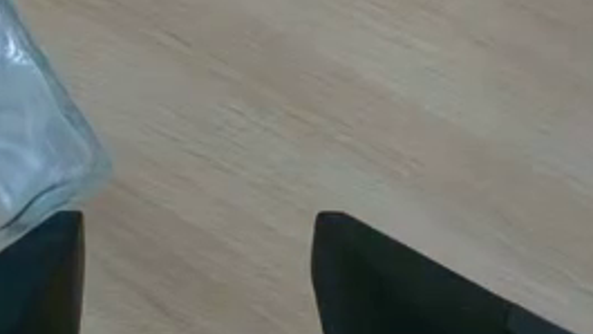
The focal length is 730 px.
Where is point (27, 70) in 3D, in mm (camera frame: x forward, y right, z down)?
(156, -61, -22)

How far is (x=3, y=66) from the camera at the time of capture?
0.501 feet

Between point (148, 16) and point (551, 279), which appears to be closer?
point (148, 16)

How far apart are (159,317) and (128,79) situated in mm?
56

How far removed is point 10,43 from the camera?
15.5 centimetres

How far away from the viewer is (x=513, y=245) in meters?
0.209

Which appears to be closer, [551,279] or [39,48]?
[39,48]

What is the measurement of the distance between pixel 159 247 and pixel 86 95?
4.0 centimetres

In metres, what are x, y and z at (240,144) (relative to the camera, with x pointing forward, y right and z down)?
(0.180, -0.014, -0.006)

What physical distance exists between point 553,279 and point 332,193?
67 millimetres

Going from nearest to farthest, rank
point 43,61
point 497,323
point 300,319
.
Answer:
point 497,323 < point 43,61 < point 300,319

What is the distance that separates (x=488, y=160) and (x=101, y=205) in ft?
0.347

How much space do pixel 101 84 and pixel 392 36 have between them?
8.1 cm

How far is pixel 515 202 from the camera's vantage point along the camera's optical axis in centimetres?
21.1

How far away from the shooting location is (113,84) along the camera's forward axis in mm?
168

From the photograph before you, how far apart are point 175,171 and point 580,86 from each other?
0.405ft

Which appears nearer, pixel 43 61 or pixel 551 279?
pixel 43 61

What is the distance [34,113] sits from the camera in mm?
155

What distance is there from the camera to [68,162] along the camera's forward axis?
0.522 ft

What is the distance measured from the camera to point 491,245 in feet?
0.675

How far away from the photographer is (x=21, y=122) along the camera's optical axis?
6.03 inches

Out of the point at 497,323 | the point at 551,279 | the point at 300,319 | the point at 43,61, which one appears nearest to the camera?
the point at 497,323

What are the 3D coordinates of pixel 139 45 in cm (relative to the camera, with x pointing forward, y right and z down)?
(17.3, -3.8, -2.9)
